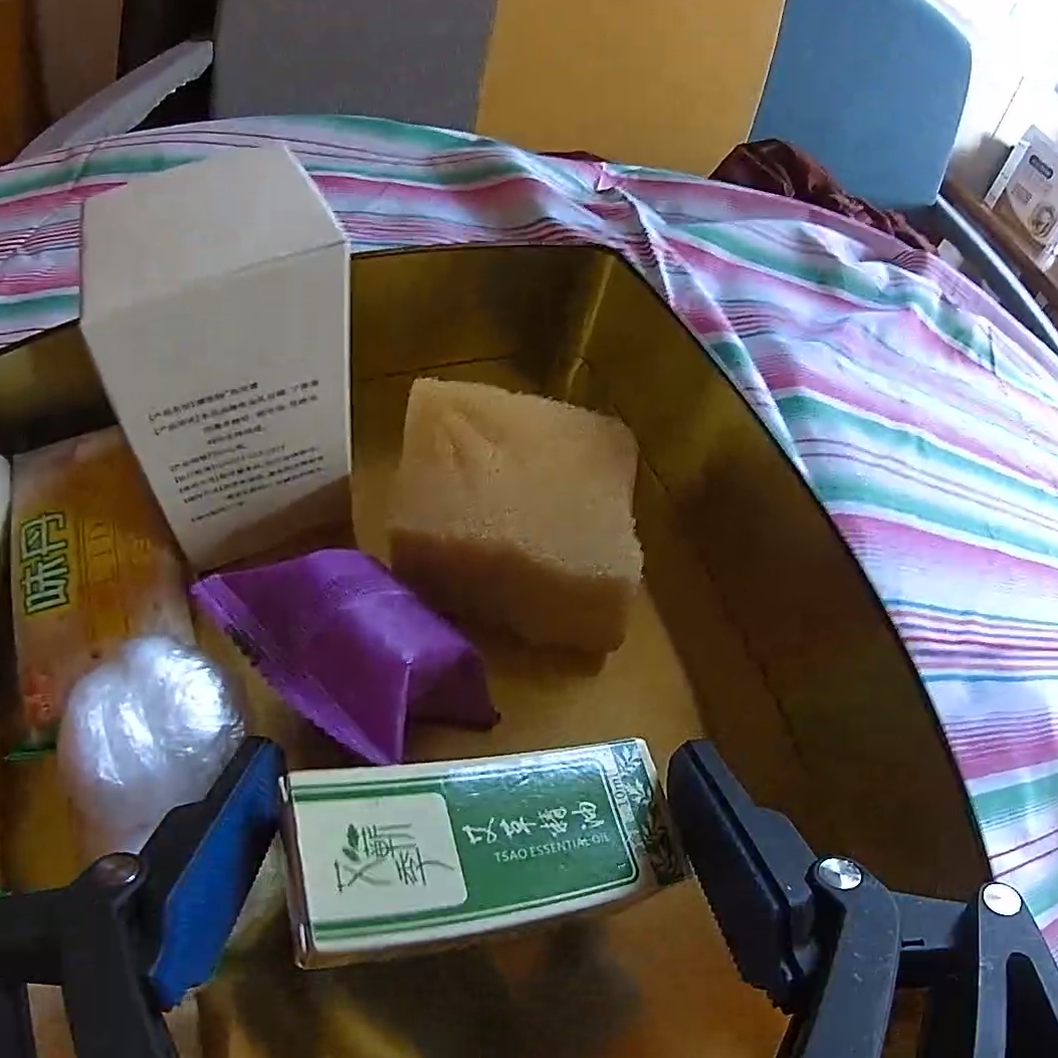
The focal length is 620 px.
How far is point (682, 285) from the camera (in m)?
0.247
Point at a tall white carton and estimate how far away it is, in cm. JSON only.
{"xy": [224, 338], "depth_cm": 10.2}
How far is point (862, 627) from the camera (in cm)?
12.9
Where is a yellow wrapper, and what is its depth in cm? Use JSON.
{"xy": [88, 569], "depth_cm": 14.1}
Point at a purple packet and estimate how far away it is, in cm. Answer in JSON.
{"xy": [350, 639], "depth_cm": 11.9}
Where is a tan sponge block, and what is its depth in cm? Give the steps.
Location: (515, 518)
Opposite edges: (391, 484), (641, 548)
Span in the image = sqrt((641 - 391)**2 + (548 - 484)**2) = 258 px
Physical span ~ 6.3 cm
Depth = focal length * physical span / span in the image = 620 * 6.3 / 258 = 15.1 cm
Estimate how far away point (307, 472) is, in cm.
15.0
